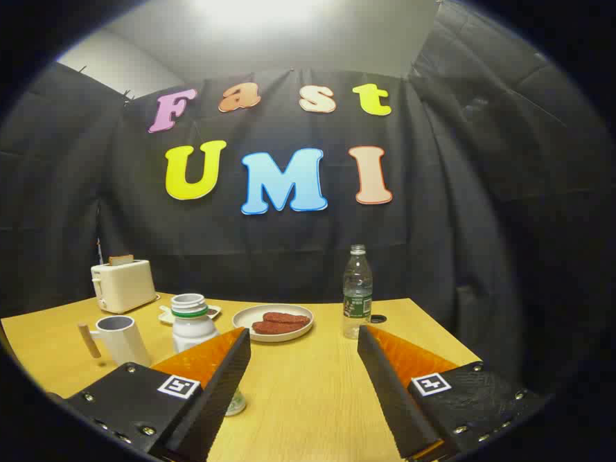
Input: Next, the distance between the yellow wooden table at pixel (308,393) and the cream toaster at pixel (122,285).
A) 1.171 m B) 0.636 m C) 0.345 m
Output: B
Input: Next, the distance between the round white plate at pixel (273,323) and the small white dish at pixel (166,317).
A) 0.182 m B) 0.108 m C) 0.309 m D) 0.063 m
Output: C
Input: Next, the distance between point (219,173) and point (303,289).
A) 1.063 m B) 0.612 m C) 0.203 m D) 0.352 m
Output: B
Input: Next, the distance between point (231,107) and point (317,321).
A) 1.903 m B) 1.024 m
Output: B
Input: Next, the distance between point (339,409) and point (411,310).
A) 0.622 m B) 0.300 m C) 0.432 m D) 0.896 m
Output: C
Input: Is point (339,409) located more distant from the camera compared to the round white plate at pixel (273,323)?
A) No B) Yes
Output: A
